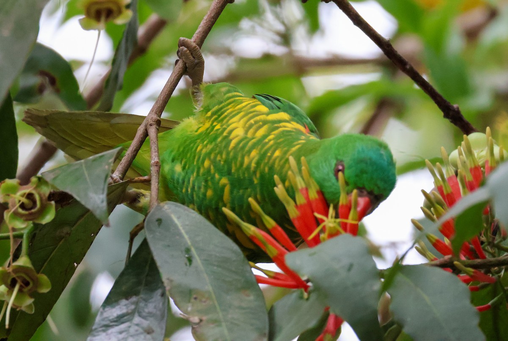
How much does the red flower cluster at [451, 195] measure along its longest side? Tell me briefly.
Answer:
That's around 84 mm.
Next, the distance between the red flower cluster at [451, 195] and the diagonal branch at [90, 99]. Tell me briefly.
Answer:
That's roughly 303 mm.
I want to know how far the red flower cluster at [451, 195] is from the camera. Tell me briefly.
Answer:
About 369 mm.
